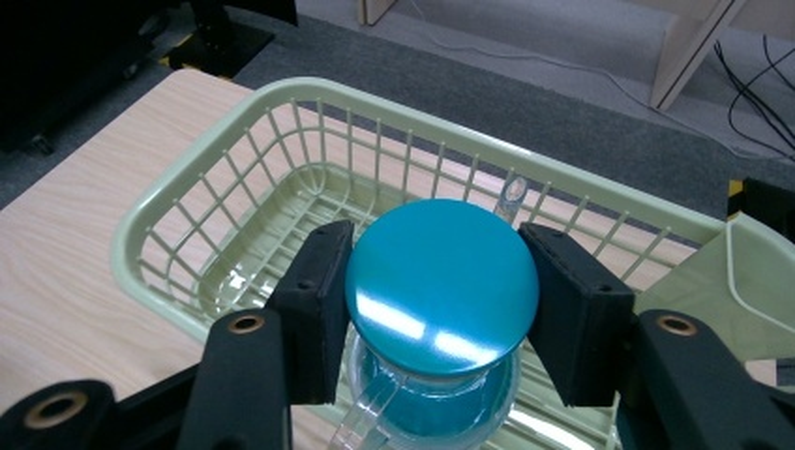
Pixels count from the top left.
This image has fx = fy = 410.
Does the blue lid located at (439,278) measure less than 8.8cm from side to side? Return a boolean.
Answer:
true
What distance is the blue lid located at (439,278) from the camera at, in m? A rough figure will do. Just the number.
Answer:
0.08
